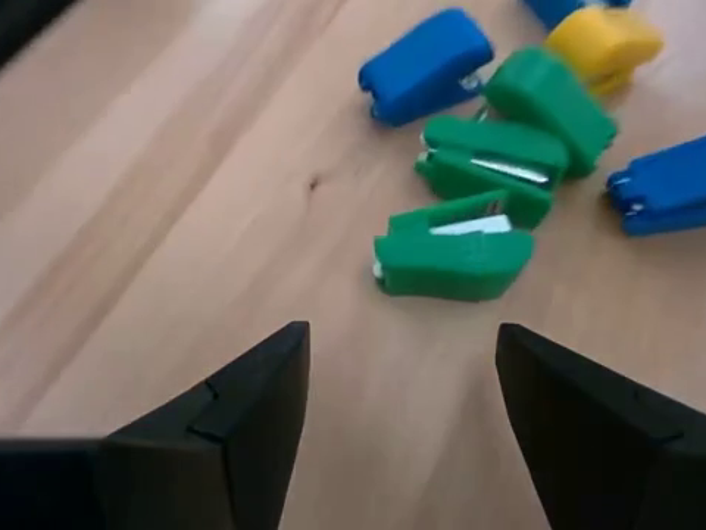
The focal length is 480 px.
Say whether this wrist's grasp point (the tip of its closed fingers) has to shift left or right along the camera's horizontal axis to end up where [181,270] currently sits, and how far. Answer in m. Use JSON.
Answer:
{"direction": "left", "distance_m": 0.062}

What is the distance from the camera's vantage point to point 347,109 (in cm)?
15.7

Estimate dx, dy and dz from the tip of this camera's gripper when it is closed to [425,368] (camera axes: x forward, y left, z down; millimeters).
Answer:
(14, -5, 8)

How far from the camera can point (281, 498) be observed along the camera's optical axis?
86 mm

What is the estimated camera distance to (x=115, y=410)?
12.1cm

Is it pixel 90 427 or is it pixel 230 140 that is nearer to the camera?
pixel 90 427

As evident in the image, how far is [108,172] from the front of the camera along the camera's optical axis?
0.150m

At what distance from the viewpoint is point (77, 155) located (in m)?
0.153

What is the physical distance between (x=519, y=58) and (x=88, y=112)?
0.452 feet

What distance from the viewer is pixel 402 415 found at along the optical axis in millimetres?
118

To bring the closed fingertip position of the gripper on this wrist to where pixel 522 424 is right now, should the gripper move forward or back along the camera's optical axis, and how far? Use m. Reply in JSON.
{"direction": "back", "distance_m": 0.018}

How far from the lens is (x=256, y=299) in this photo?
0.131 meters

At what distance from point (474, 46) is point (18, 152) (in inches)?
5.70

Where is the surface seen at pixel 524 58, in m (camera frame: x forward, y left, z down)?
(0.134, -0.049, -0.059)

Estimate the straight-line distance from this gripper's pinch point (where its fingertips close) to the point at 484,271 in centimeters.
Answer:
2.6

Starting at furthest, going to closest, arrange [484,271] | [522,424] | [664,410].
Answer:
[484,271] > [522,424] > [664,410]

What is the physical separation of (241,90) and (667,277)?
0.472 ft

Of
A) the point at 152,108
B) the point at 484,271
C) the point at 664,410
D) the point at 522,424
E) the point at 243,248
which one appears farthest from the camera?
the point at 152,108

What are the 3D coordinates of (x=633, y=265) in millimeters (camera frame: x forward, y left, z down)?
(132, -80, 0)

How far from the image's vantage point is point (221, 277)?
0.134 meters

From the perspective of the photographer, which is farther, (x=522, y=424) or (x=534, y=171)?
(x=534, y=171)

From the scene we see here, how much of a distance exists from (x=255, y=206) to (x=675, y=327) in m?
0.123

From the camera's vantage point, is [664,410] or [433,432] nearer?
[664,410]

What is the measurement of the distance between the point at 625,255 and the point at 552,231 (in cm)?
2.2

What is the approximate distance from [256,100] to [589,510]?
145 millimetres

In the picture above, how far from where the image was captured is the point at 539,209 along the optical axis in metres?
0.129

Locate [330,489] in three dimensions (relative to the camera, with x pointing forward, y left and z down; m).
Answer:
(0.112, 0.005, 0.053)
